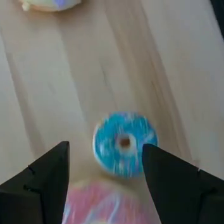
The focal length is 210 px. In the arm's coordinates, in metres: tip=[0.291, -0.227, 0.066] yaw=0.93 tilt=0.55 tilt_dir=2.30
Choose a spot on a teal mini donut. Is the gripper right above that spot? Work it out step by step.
Teal mini donut: pixel (125, 143)
Going straight down, the gripper lands at: (96, 153)
Error right in the picture ≈ 0.022 m
Error up in the picture ≈ 0.007 m
Picture right, in the arm's axes = (cos(yaw), sin(yaw)) = (cos(0.93), sin(0.93)) = (0.598, 0.802)
Picture up, in the arm's axes = (-sin(yaw), cos(yaw)) = (-0.802, 0.598)
Move = error right × picture right + error up × picture up = 0.022 × (0.598, 0.802) + 0.007 × (-0.802, 0.598) = (0.008, 0.022) m
New position = tip + move = (0.291, -0.227) + (0.008, 0.022) = (0.299, -0.205) m
Length of the move = √(0.008² + 0.022²) = 0.023 m
Lined up (within 0.02 m)? 0.023 ≥ 0.02, so no
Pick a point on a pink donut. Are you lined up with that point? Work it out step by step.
Pink donut: pixel (109, 204)
Going straight down, the gripper lands at: (96, 153)
Error right in the picture ≈ 0.011 m
Error up in the picture ≈ -0.038 m
Picture right, in the arm's axes = (cos(yaw), sin(yaw)) = (cos(0.93), sin(0.93)) = (0.598, 0.802)
Picture up, in the arm's axes = (-sin(yaw), cos(yaw)) = (-0.802, 0.598)
Move = error right × picture right + error up × picture up = 0.011 × (0.598, 0.802) + (-0.038) × (-0.802, 0.598) = (0.037, -0.014) m
New position = tip + move = (0.291, -0.227) + (0.037, -0.014) = (0.328, -0.241) m
Length of the move = √(0.037² + (-0.014)²) = 0.040 m
Lined up (within 0.02 m)? 0.040 ≥ 0.02, so no
